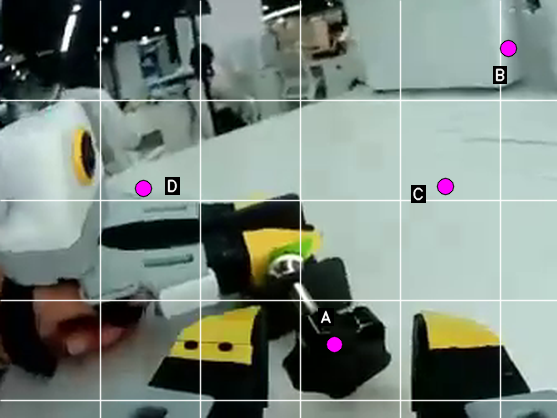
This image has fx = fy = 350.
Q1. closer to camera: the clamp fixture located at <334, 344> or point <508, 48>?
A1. clamp fixture located at <334, 344>

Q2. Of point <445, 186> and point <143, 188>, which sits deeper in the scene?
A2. point <143, 188>

